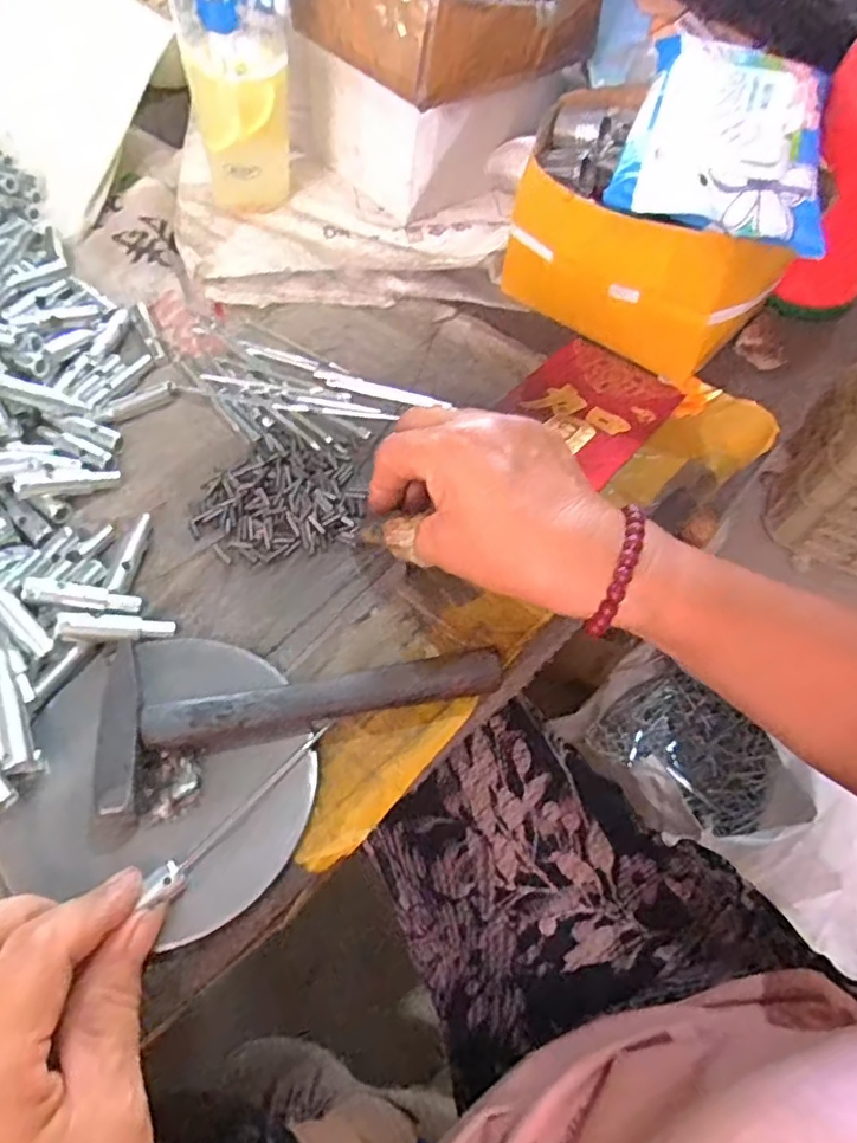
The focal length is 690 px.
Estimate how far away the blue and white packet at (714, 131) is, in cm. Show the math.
Opposite edges: (602, 193), (824, 248)
True size across the line of sight: about 12.7 cm
Apparent size = sqrt((824 - 602)^2 + (248 - 193)^2) = 229 px
Distance = focal length * true size / apparent size = 690 * 12.7 / 229 = 38.3 cm
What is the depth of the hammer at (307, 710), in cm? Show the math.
Opposite edges: (106, 679), (492, 690)
True size across the line of sight: about 17.4 cm
Apparent size = sqrt((492 - 106)^2 + (690 - 679)^2) = 386 px
Distance = focal length * true size / apparent size = 690 * 17.4 / 386 = 31.1 cm
